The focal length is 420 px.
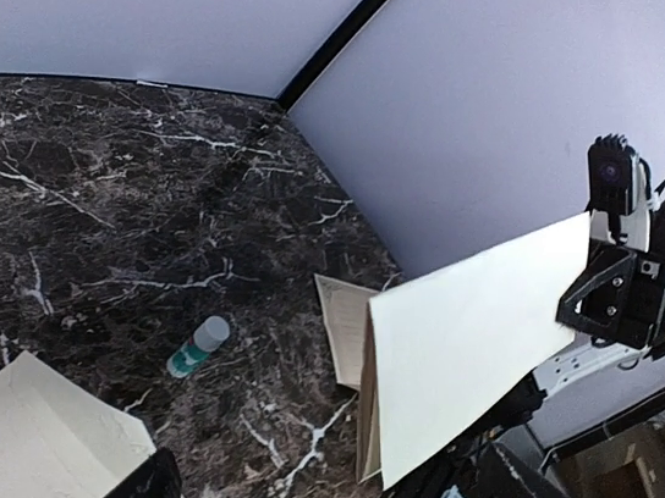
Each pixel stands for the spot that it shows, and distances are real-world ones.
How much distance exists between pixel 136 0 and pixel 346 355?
0.597 metres

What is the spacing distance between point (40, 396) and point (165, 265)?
0.687 feet

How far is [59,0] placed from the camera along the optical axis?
1.334 feet

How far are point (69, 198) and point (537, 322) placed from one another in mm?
457

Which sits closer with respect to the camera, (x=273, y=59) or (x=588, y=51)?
(x=588, y=51)

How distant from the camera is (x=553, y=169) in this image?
0.694 metres

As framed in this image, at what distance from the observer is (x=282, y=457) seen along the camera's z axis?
0.396 meters

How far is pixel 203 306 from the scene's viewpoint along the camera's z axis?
449 millimetres

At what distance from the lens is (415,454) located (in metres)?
0.160

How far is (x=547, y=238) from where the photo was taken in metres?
0.202

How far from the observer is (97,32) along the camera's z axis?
0.494 m

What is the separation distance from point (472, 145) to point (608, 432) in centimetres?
65.1

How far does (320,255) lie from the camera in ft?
2.171

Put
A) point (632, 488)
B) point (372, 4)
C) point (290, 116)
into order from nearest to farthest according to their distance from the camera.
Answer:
point (372, 4), point (290, 116), point (632, 488)

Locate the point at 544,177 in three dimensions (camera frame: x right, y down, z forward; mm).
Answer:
(394, -132, 705)

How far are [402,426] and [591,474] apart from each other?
12.304 feet

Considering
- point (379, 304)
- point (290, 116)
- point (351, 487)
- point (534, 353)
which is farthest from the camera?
point (290, 116)

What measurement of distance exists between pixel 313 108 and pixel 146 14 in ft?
1.624

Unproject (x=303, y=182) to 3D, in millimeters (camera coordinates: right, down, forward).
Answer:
(-52, -122, 762)

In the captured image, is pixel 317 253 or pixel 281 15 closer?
pixel 317 253

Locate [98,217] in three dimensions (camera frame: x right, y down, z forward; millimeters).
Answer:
(-260, -35, 416)

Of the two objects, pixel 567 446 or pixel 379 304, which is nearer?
pixel 379 304

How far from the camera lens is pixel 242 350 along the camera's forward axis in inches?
17.69
